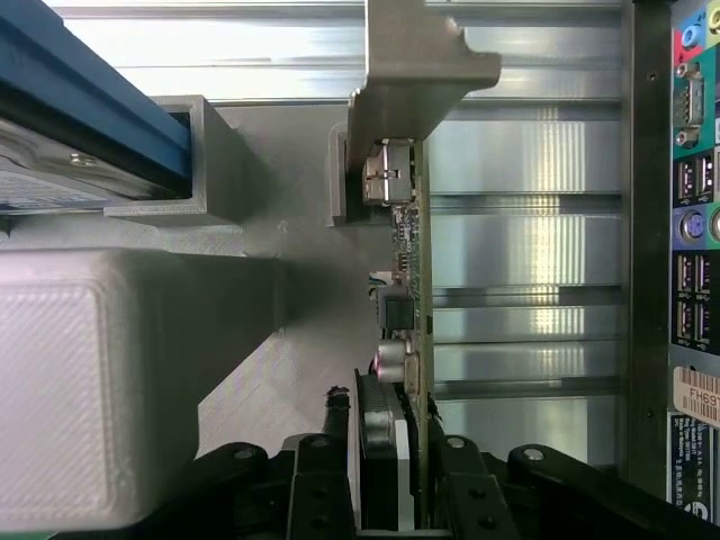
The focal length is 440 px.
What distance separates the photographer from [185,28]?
0.184 m

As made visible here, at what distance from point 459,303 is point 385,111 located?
4.96 inches

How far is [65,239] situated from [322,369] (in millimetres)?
117

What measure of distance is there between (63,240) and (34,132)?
0.389 feet

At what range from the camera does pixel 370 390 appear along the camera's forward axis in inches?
5.06

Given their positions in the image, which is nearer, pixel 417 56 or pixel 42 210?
pixel 417 56

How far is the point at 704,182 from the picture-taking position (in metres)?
0.155

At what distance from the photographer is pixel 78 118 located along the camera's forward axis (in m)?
0.086

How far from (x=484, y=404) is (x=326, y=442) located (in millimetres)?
106

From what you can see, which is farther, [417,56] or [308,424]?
[308,424]

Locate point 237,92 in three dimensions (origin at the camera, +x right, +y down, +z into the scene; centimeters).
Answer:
(-5.1, -7.7, 18.5)

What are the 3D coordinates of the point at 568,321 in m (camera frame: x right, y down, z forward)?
(0.091, 0.020, 0.191)

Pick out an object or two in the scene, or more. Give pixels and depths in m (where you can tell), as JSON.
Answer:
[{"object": "case ports", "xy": [691, 214], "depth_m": 0.161}, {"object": "hard drive", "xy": [78, 111], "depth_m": 0.086}, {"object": "thin black gpu card", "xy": [396, 336]}, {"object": "slatted worktop", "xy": [530, 169], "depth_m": 0.188}]

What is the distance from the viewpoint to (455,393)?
192 mm

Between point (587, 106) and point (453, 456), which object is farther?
point (587, 106)

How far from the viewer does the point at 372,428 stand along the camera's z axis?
0.112m

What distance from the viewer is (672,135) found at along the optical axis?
16.8cm

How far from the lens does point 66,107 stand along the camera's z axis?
8.2 cm
